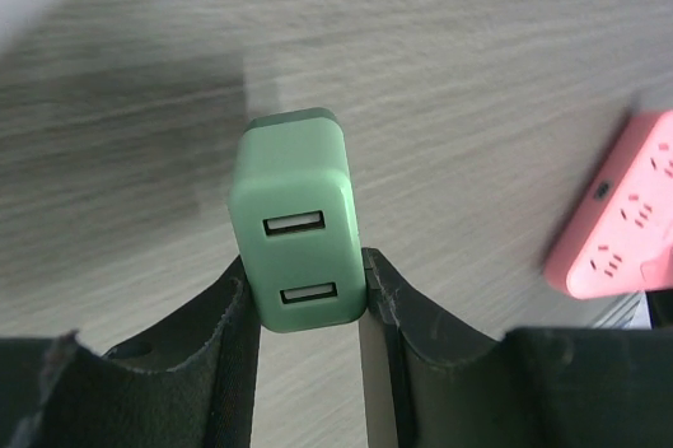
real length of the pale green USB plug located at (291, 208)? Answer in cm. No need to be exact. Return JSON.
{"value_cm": 5}

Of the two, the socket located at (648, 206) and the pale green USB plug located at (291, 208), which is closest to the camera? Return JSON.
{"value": "pale green USB plug"}

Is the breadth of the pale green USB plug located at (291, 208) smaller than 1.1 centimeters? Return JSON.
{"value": false}

